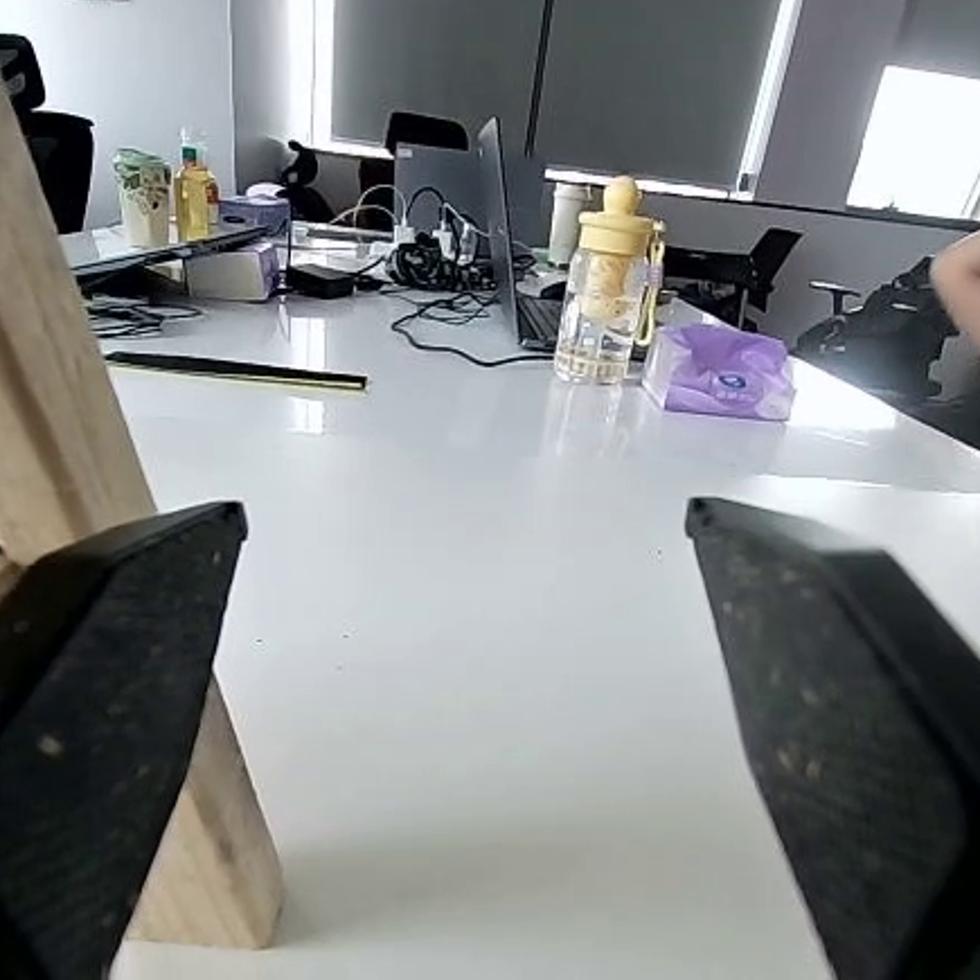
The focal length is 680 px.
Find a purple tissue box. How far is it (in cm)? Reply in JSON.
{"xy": [706, 370], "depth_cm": 62.4}
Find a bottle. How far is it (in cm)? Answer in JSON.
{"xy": [620, 248], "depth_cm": 63.7}
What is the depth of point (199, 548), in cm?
8.8
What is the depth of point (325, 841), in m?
0.188
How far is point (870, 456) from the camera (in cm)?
56.6
